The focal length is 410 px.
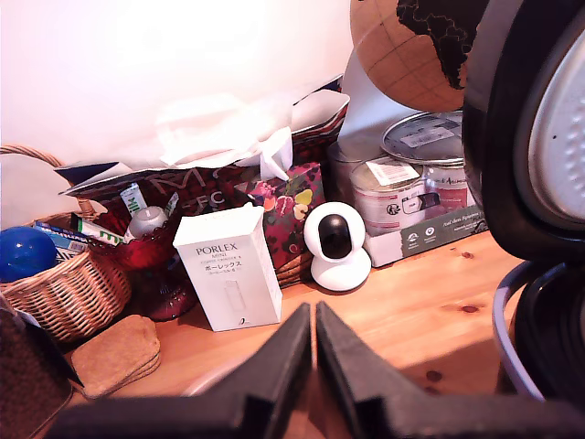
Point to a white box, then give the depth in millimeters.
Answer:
(228, 267), 414 millimeters

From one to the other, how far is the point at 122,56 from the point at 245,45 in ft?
0.59

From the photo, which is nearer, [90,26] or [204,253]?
[204,253]

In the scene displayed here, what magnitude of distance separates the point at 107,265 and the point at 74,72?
29.6 cm

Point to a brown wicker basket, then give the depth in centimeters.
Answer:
(69,294), 46.5 centimeters

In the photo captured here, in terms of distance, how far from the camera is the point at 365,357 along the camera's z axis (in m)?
0.09

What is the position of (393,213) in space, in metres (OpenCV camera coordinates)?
(0.116, -0.005, 0.490)

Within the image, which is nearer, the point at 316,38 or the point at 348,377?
the point at 348,377

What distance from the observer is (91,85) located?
0.61m

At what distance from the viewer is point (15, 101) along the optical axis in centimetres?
59.6

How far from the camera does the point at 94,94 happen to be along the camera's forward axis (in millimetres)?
617

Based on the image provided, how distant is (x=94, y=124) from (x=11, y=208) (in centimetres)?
19.4

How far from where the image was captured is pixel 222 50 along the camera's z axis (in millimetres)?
628

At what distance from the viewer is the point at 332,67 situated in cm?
68.0

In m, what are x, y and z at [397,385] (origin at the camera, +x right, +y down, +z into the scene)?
(0.020, 0.033, 0.081)

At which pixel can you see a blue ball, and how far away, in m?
(25,252), 0.451 m

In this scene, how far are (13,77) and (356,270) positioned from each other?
21.39 inches

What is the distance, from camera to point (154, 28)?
593 mm

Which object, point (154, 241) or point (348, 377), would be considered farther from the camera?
point (154, 241)

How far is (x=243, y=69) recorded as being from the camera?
25.51 inches
